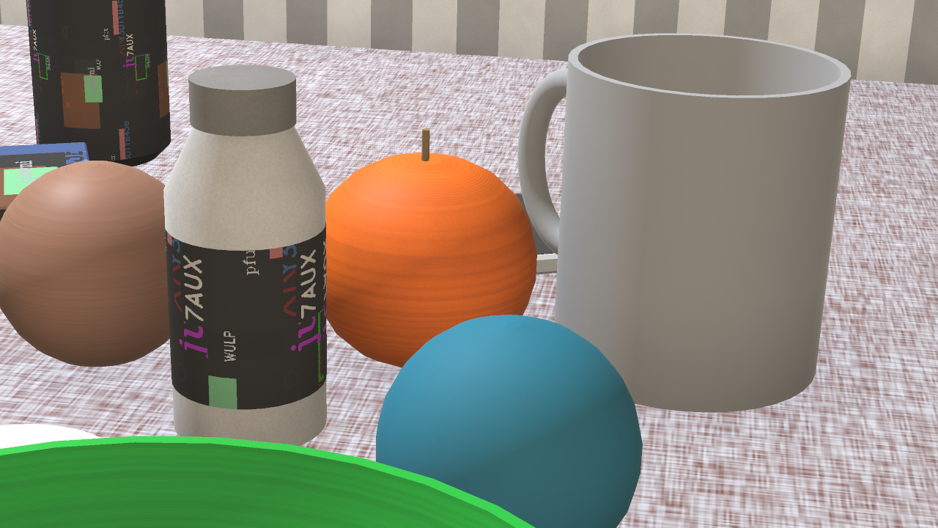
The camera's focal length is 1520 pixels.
[request] Length of the straight line joining the bottle at (246, 264) and the mug at (692, 210) in cm?
[reply] 13.5 centimetres
[request] Which is nearer in depth, the point at (810, 468) or the ball at (517, 422)?
[reply] The ball at (517, 422)
[request] For this image, determine the depth of the bottle at (246, 264). (in cm)
[reply] 42.4 centimetres
[request] Any idea how far the point at (813, 318) is from the ball at (517, 422) in cm?
[reply] 17.3 centimetres
[request] Along the viewing direction, how far away is the point at (813, 318) in cm?
[reply] 49.0 centimetres
